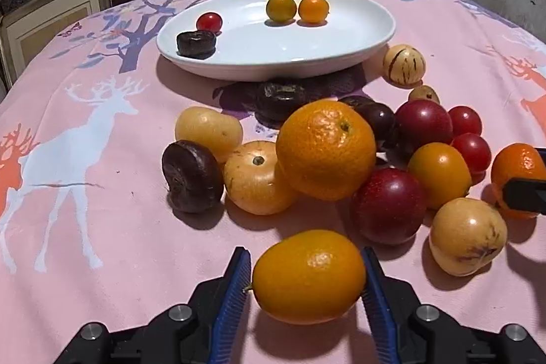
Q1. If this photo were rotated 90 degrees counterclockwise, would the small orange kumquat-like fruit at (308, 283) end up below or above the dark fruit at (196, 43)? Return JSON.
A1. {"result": "above"}

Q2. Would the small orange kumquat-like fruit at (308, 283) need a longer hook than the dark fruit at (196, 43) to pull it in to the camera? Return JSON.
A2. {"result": "no"}

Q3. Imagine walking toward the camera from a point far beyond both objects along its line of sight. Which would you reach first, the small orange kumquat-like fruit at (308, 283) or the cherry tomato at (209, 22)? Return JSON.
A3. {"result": "the cherry tomato"}

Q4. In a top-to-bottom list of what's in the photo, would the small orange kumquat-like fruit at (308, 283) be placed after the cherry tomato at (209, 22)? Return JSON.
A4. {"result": "yes"}

